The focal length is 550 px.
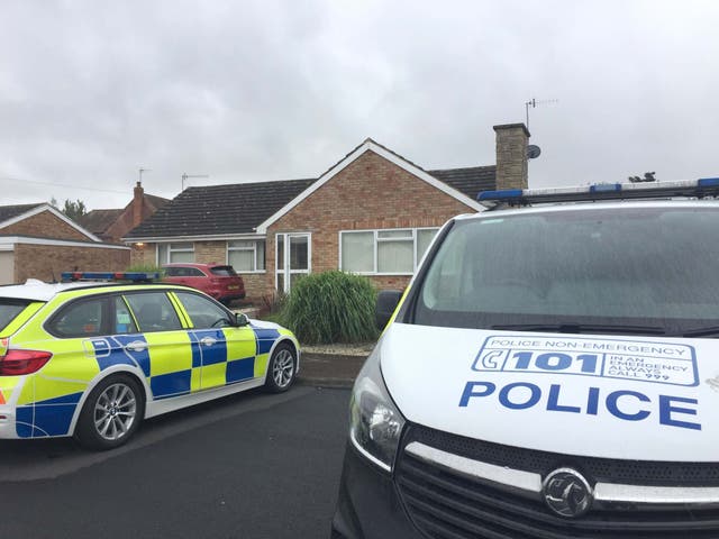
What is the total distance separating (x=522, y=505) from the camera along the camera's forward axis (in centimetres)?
161

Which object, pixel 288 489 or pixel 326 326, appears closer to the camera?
pixel 288 489

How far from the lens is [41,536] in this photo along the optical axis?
3.10 metres

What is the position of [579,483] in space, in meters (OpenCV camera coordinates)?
(0.62, 0.60, 1.55)

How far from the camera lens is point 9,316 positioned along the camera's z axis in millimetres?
4352

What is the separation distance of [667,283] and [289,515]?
2.48m

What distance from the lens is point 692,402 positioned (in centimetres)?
165

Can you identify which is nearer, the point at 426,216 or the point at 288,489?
the point at 288,489

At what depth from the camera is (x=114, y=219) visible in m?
51.0

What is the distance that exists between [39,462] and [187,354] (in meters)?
1.46

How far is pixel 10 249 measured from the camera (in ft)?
75.3

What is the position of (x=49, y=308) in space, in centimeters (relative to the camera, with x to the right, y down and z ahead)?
(-249, 31, 445)

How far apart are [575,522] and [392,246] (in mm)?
13692

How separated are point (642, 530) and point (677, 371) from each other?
55 centimetres

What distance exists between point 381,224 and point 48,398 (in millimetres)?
11627

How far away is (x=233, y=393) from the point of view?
6.09 meters

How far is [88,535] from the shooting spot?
3.12m

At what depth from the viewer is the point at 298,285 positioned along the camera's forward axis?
10.6 m

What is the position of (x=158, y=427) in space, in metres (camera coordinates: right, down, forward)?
(-1.90, 1.49, 5.21)

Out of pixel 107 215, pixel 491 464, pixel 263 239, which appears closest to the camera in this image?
pixel 491 464

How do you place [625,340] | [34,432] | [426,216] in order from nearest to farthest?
[625,340]
[34,432]
[426,216]

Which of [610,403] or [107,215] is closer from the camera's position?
[610,403]

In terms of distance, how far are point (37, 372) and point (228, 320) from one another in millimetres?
2165
